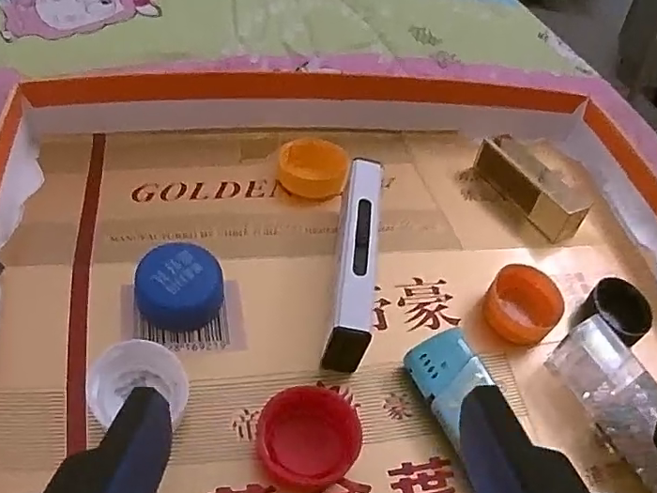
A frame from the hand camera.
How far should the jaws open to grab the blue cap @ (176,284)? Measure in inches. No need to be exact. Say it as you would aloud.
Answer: one inch
